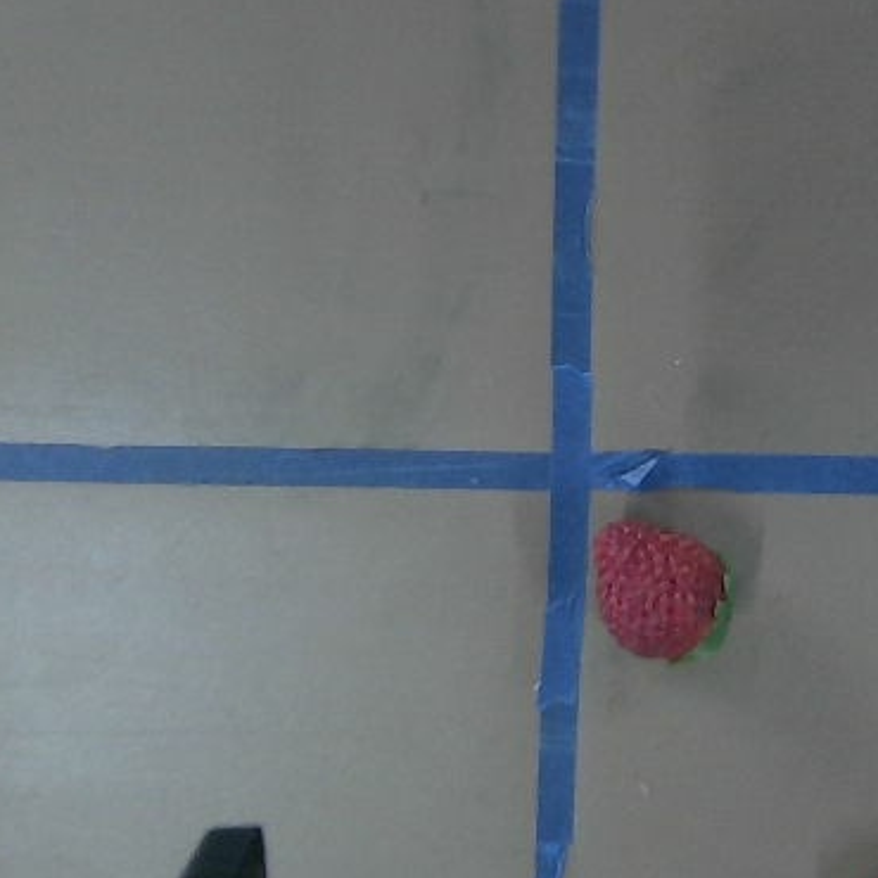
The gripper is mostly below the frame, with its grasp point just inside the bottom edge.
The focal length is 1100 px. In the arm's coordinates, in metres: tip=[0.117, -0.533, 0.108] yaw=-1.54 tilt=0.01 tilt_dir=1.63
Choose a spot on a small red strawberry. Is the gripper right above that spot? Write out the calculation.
Small red strawberry: pixel (663, 587)
Going straight down, the gripper lands at: (567, 620)
Gap right in the image: about 0.021 m
Gap up in the image: about 0.015 m
Image right, in the arm's axes = (cos(yaw), sin(yaw)) = (cos(-1.54), sin(-1.54)) = (0.031, -1.000)
Image up, in the arm's axes = (-sin(yaw), cos(yaw)) = (1.000, 0.031)
Move = gap right * image right + gap up * image up = 0.021 * (0.031, -1.000) + 0.015 * (1.000, 0.031) = (0.016, -0.021) m
Goal = tip + move = (0.117, -0.533) + (0.016, -0.021) = (0.133, -0.554) m
Distance to move = sqrt(0.016^2 + (-0.021)^2) = 0.026 m
Lined up (within 0.02 m)? 0.026 >= 0.02, so no
